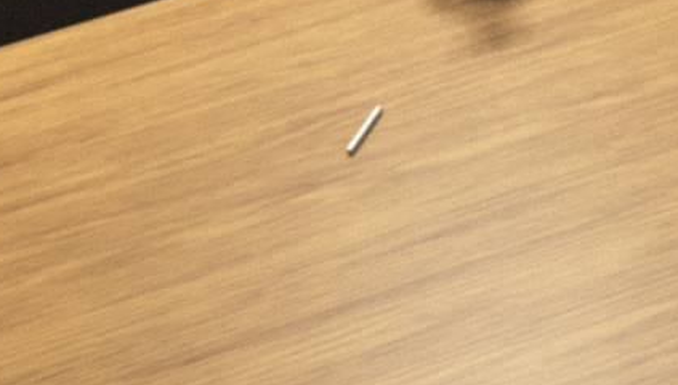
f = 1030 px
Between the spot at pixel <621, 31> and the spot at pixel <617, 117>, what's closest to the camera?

spot at pixel <617, 117>

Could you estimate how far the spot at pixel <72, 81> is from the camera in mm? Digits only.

801

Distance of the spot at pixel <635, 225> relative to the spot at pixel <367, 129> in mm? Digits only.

190

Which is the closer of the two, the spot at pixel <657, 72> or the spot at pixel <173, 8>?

spot at pixel <657, 72>

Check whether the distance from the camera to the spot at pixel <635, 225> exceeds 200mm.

Yes.

